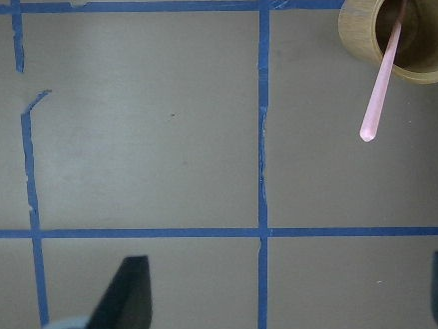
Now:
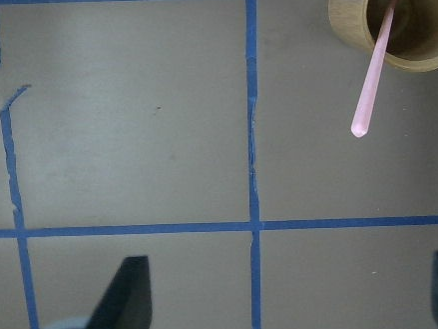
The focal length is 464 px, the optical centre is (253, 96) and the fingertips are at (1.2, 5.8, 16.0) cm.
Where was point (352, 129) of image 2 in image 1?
[361, 134]
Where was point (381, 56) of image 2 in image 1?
[389, 67]
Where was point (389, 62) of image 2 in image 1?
[396, 73]
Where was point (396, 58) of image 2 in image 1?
[403, 70]
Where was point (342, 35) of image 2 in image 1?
[351, 48]
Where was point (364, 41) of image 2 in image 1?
[373, 54]
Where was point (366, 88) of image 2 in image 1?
[374, 96]
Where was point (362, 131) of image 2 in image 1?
[370, 136]
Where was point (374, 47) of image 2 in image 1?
[382, 59]
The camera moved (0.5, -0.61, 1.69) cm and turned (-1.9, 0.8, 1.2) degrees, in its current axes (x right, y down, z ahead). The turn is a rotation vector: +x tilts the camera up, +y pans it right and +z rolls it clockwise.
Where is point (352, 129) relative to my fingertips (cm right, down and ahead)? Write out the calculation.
Same point in image 1: (361, 134)
Lens distortion: small
With the camera's turn undone = (361, 134) rotated by (1.9, -0.8, -1.2) degrees = (355, 116)
Parallax in y = 116 − 129 = -13 px
Pixels from centre = 116 − 96 = 20 px
Depth = (focal length × move down − pixels from centre × move ahead) ÷ parallax = (464 × (-0.61) − 20 × 1.69) ÷ (-13) = (-283.04 − 33.8) ÷ (-13) = -316.84 ÷ (-13) = 24.4 cm
Right of the camera = (x − centre x) × depth ÷ focal length = (352 − 253) × 24.4 ÷ 464 = 5.2 cm
Down from the camera = (y − centre y) × depth ÷ focal length = (129 − 96) × 24.4 ÷ 464 = 1.7 cm
From the fingertips = (right, down, depth) − fingertips = (5.2, 1.7, 24.4) − (1.2, 5.8, 16.0) = (4.0, -4.1, 8.4) cm
Would the fingertips close on that exact spot? no
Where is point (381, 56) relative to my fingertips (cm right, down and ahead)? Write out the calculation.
Same point in image 1: (389, 67)
Lens distortion: small
With the camera's turn undone = (389, 67) rotated by (1.9, -0.8, -1.2) degrees = (382, 49)
Parallax in y = 49 − 56 = -7 px, too small to triangulate
Depth by eye ≈ 30.7 cm
Right of the camera = (x − centre x) × depth ÷ focal length = (381 − 253) × 30.7 ÷ 464 = 8.5 cm
Down from the camera = (y − centre y) × depth ÷ focal length = (56 − 96) × 30.7 ÷ 464 = -2.6 cm
From the fingertips = (right, down, depth) − fingertips = (8.5, -2.6, 30.7) − (1.2, 5.8, 16.0) = (7.3, -8.4, 14.7) cm
Would the fingertips close on that exact spot? no
